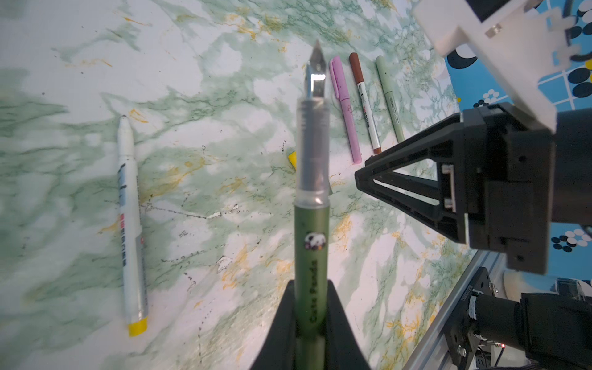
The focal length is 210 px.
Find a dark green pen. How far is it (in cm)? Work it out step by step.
Pixel: (311, 341)
Opposite edges: (294, 205), (328, 205)
Size in pixels = 328 - 294 = 34 px
Actual size ≈ 1.1 cm
Depth = focal length · actual size / size in pixels = 210 · 1.1 / 34 = 6.8 cm
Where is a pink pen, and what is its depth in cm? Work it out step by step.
Pixel: (336, 70)
Opposite edges: (333, 58), (358, 163)
Size in pixels = √((358 - 333)² + (163 - 58)²) = 108 px
Actual size ≈ 13.4 cm
Depth = focal length · actual size / size in pixels = 210 · 13.4 / 108 = 26.1 cm
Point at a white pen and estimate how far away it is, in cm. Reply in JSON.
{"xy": [132, 240], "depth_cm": 12.8}
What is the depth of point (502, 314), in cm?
32.3
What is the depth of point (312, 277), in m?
0.066
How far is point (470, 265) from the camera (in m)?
0.414
